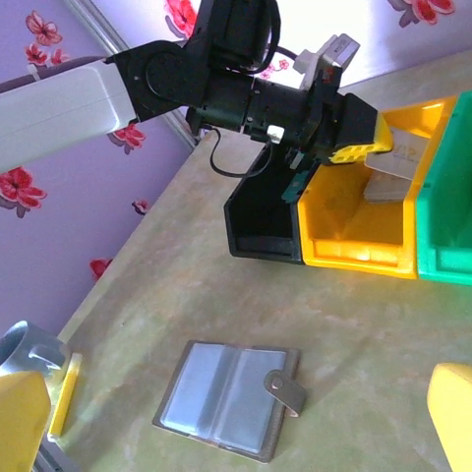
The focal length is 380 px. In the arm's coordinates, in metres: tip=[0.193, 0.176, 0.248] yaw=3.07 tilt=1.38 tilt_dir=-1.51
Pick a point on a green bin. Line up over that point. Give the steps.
Green bin: pixel (465, 253)
Going straight down, the gripper lands: below the picture
Error right in the picture ~ 0.085 m
Error up in the picture ~ 0.170 m
Picture right, in the arm's axes = (cos(yaw), sin(yaw)) = (cos(3.07), sin(3.07)) = (-0.997, 0.072)
Picture up, in the arm's axes = (-sin(yaw), cos(yaw)) = (-0.072, -0.997)
Move = error right * picture right + error up * picture up = 0.085 * (-0.997, 0.072) + 0.170 * (-0.072, -0.997) = (-0.097, -0.163) m
Target = tip + move = (0.193, 0.176) + (-0.097, -0.163) = (0.096, 0.013) m
Length of the move = sqrt((-0.097)**2 + (-0.163)**2) = 0.190 m
Lined up to begin with (within 0.02 m)? 0.190 >= 0.02, so no
